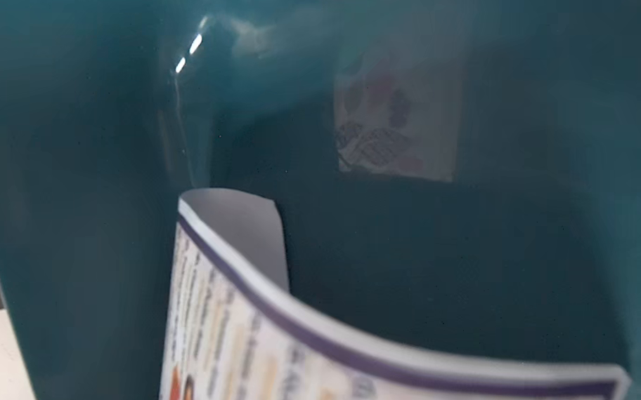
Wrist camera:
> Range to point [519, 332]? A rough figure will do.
That's 0.09 m.
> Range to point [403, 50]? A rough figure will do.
That's 0.10 m.
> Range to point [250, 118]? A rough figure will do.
That's 0.15 m.
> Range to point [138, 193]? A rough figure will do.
That's 0.16 m.
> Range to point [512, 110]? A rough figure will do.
That's 0.09 m.
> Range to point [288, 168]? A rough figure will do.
That's 0.14 m.
